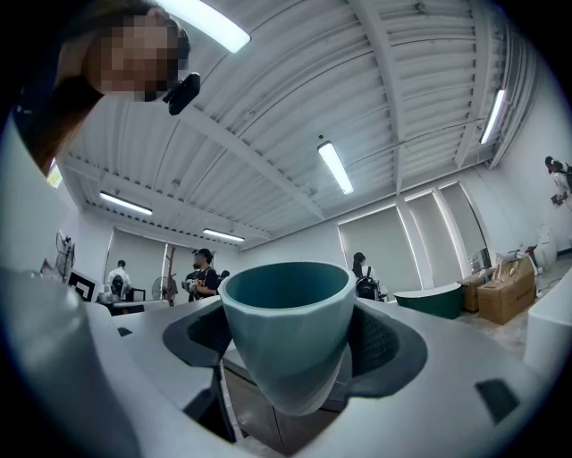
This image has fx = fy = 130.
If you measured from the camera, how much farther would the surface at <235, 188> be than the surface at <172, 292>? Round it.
~1.0 meters
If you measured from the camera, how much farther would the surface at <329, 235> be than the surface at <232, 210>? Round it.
~0.6 meters
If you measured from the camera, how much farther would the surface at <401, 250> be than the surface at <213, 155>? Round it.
~0.9 meters
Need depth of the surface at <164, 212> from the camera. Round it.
~3.0 meters
